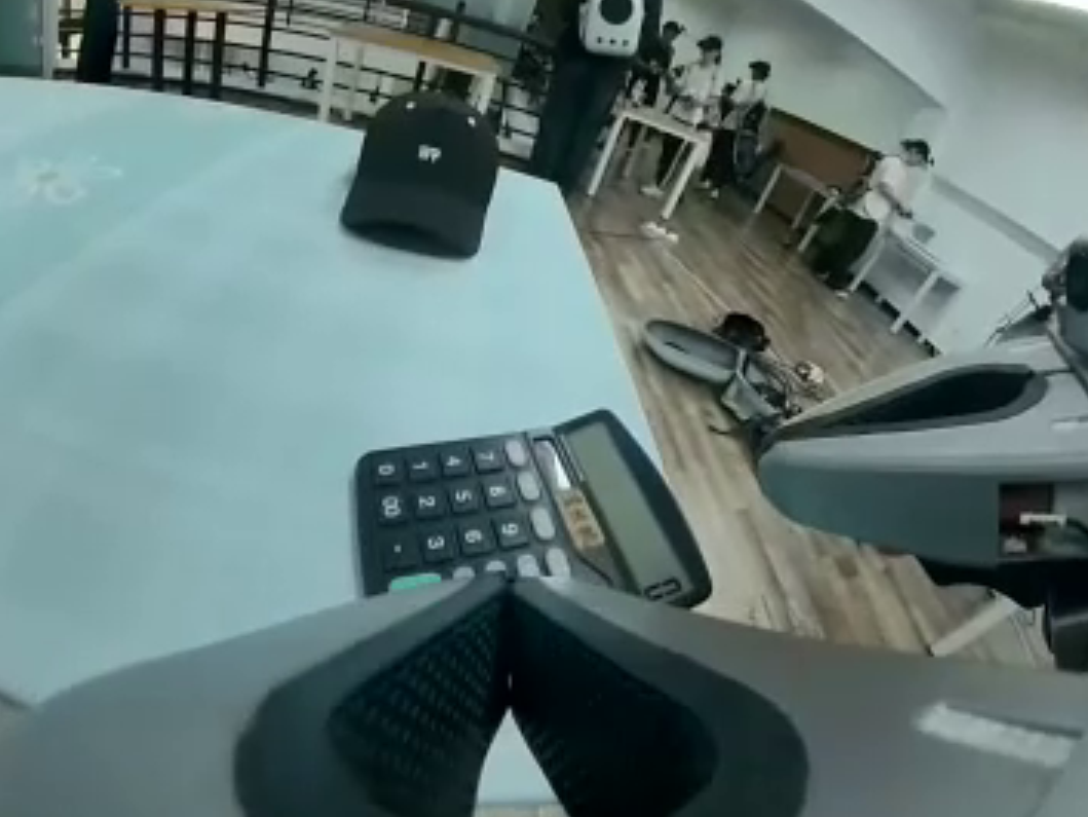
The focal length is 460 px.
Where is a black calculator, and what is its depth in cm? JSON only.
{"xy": [565, 500], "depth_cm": 21.9}
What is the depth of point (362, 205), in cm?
42.6
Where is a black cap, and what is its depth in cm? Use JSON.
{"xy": [429, 161], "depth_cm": 44.6}
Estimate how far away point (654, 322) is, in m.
1.940
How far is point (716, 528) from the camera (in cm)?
131.9
